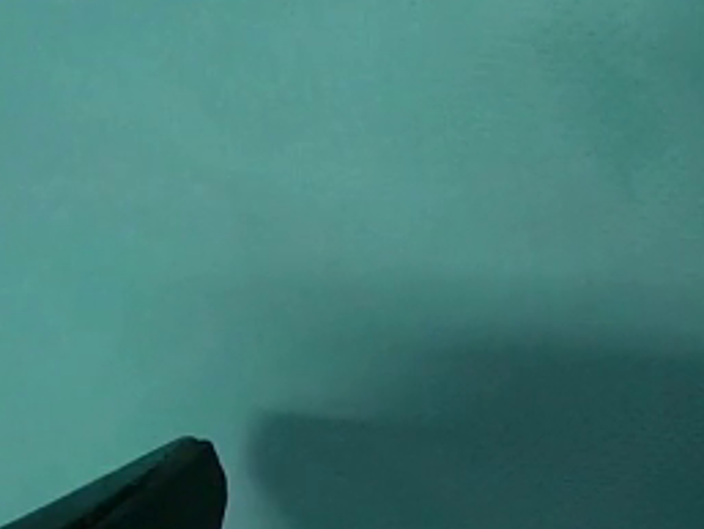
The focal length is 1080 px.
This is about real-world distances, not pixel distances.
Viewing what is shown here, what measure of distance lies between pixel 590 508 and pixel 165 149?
0.081m

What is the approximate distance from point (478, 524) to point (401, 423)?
1.9 cm

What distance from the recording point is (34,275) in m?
0.178

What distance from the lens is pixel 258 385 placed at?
0.167m

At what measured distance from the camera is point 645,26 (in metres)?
0.136

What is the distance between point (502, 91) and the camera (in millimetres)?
145

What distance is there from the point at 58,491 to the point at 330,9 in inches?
3.60

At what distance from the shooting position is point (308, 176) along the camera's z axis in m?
0.157

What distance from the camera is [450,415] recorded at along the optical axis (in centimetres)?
15.7

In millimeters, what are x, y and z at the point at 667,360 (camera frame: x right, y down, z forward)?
(43, 13, 143)

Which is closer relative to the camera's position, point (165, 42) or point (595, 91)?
point (595, 91)

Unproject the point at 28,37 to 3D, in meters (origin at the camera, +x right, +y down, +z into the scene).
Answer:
(-0.046, -0.033, 0.169)

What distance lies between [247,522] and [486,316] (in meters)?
0.053

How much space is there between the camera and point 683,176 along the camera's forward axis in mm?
137

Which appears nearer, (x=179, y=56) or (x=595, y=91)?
(x=595, y=91)

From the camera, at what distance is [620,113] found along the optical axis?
139 millimetres

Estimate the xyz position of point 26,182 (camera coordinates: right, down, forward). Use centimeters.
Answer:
(-4.8, -1.2, 17.5)

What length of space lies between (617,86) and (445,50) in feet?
0.078

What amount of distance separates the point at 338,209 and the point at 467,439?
1.50 inches

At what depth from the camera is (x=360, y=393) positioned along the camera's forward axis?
0.162 meters
